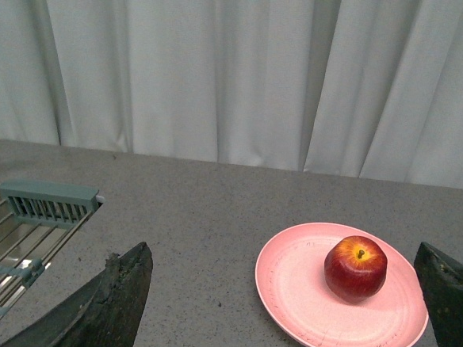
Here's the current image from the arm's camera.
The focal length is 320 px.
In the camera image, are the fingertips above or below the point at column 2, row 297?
above

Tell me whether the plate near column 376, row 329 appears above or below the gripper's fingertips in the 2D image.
below

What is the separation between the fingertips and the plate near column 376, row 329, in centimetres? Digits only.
35.5

